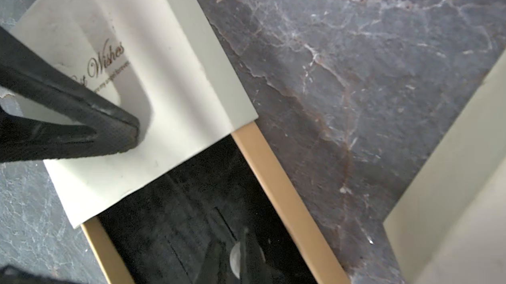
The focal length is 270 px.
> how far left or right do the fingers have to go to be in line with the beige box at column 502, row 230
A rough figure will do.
right: 3in
